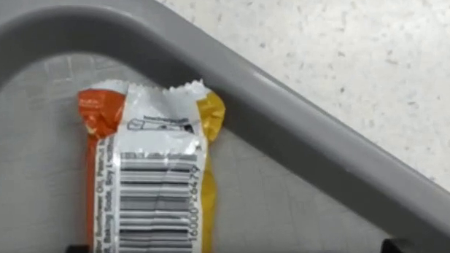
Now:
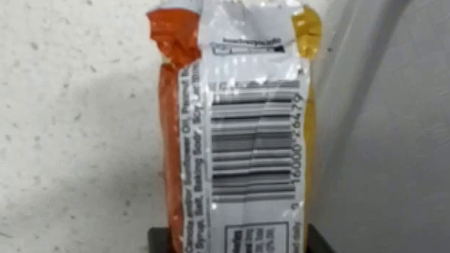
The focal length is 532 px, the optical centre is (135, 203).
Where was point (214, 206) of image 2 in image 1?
moved
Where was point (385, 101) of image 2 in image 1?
out of view
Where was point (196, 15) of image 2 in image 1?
moved
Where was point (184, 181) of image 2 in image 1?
moved
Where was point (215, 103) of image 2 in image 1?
moved
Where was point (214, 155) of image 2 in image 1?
moved
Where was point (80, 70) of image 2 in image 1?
out of view
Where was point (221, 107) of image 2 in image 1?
moved
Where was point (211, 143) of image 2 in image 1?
moved
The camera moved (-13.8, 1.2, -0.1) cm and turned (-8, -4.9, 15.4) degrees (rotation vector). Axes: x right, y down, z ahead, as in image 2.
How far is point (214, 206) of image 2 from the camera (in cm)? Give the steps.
Same point in image 1: it moved, so can't triangulate
Depth ~ 14.2 cm
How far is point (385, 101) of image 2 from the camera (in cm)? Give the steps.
Same point in image 1: out of view, so can't triangulate
Depth ~ 19.6 cm
